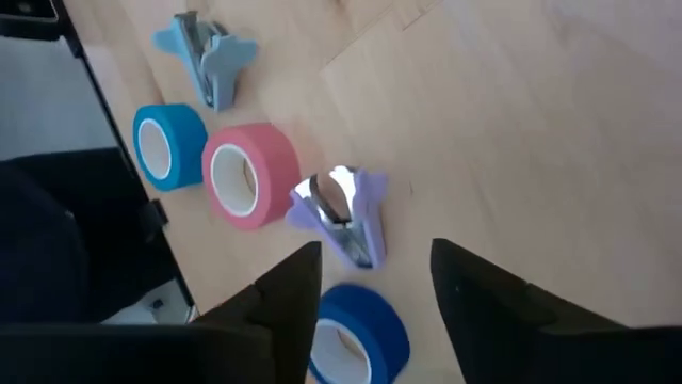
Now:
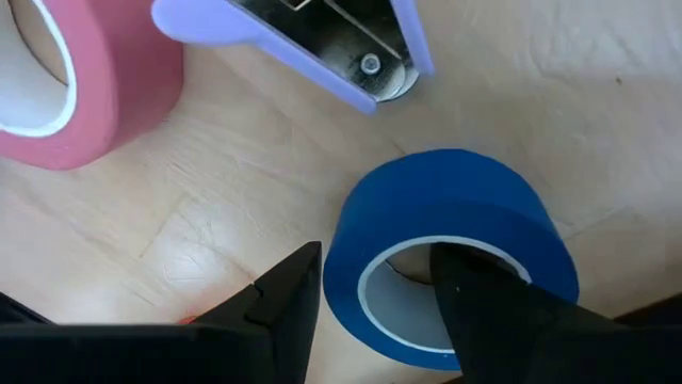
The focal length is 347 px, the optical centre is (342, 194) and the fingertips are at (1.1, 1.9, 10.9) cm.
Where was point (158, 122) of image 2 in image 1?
[280, 217]
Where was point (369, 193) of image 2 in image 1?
[340, 297]
